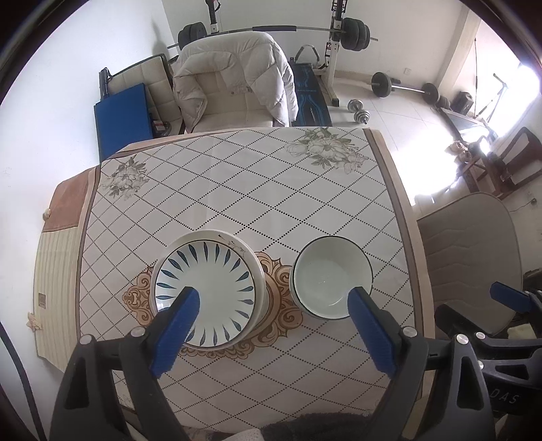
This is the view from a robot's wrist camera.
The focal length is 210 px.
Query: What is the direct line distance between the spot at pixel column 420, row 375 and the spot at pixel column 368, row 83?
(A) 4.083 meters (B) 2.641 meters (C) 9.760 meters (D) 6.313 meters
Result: B
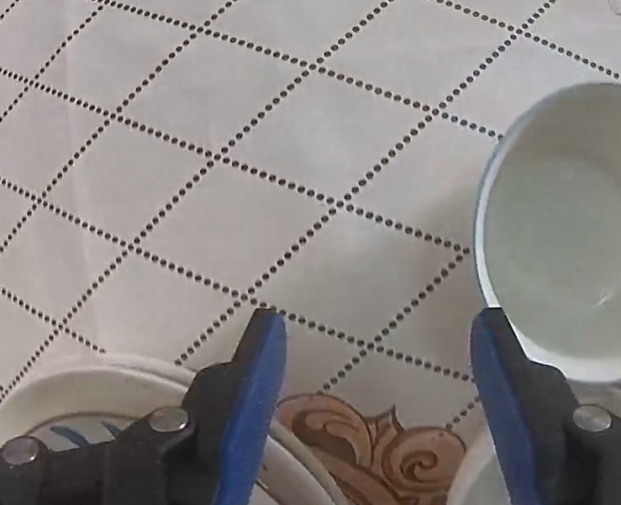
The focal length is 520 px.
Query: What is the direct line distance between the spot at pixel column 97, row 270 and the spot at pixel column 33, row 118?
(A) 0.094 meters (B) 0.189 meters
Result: A
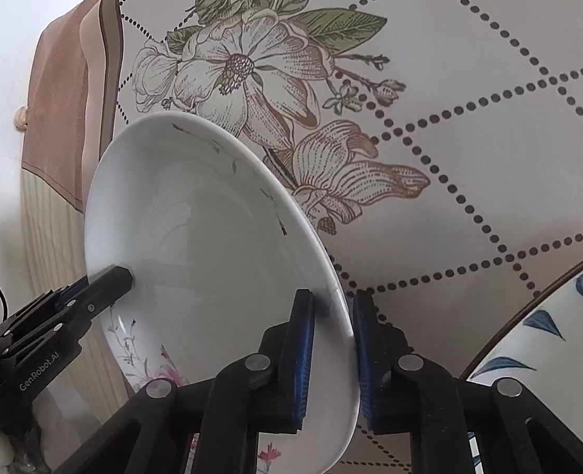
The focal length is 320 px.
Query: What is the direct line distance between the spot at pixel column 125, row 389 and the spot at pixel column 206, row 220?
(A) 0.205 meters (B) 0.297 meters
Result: B
